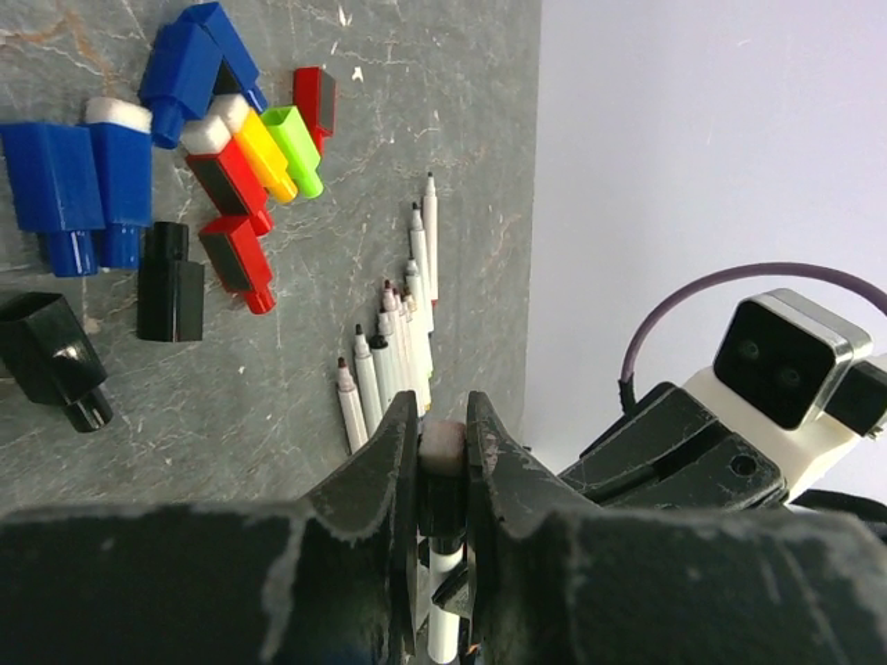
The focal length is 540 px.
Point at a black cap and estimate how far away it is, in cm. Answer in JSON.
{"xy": [47, 352], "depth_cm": 11.6}
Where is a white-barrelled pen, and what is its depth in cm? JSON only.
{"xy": [430, 204], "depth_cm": 34.4}
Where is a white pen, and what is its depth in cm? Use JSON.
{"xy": [349, 395], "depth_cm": 25.6}
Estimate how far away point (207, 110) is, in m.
0.164
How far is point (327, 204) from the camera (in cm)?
24.0
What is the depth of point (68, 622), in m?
0.030
